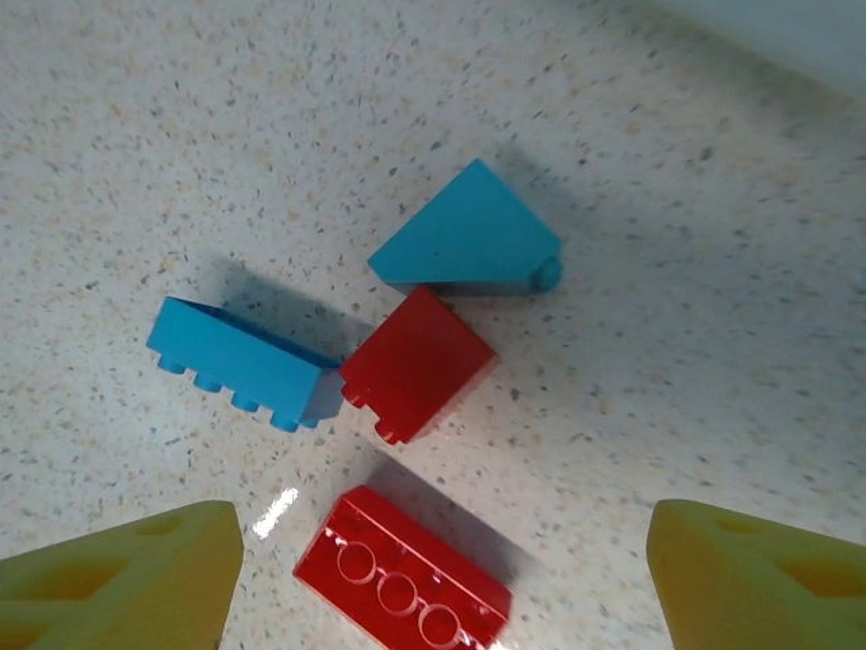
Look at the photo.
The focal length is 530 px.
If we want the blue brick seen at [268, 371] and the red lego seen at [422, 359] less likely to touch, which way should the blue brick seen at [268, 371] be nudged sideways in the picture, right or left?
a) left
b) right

a

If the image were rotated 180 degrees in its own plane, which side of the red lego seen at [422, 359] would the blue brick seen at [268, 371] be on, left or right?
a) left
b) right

b

